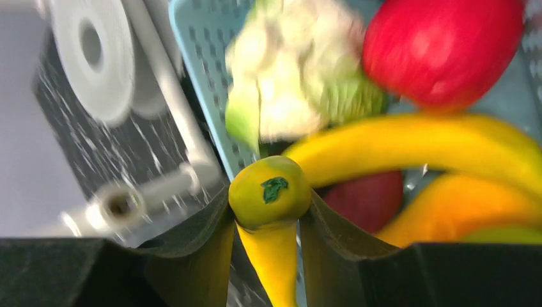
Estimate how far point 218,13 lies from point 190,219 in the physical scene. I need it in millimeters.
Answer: 203
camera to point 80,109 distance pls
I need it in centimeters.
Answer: 57.1
